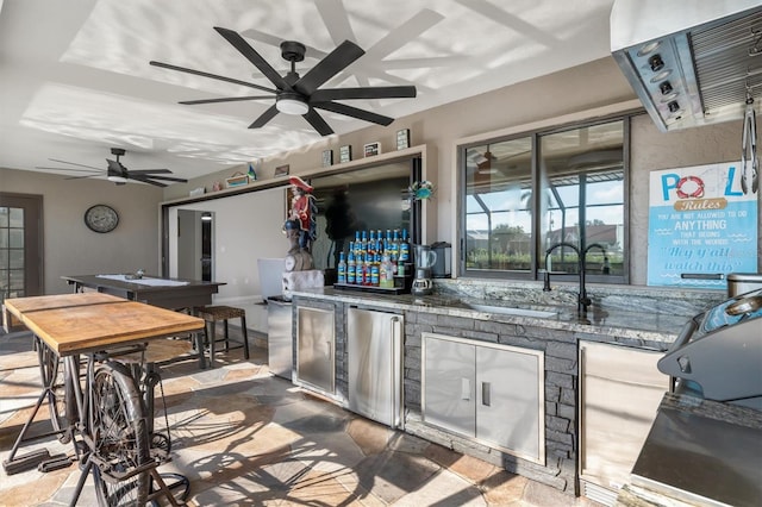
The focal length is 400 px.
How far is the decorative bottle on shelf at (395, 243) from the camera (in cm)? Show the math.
Edges: (395, 229), (394, 261)
True size ≈ 25.9 cm
Apparent size = √((395 − 394)² + (261 − 229)²) = 32 px
Depth = focal length × true size / apparent size = 400 × 25.9 / 32 = 323.8 cm
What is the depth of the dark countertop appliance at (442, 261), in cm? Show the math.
Edges: (441, 241), (441, 278)
True size ≈ 29.6 cm
Apparent size = 278 − 241 = 37 px
Depth = focal length × true size / apparent size = 400 × 29.6 / 37 = 320.0 cm
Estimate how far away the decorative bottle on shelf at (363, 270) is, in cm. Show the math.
Edges: (364, 253), (363, 285)
True size ≈ 27.4 cm
Apparent size = √((364 − 363)² + (285 − 253)²) = 32 px
Depth = focal length × true size / apparent size = 400 × 27.4 / 32 = 342.5 cm
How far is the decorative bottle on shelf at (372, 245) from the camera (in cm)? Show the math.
Edges: (372, 230), (370, 257)
True size ≈ 23.1 cm
Apparent size = √((372 − 370)² + (257 − 230)²) = 27 px
Depth = focal length × true size / apparent size = 400 × 23.1 / 27 = 342.2 cm
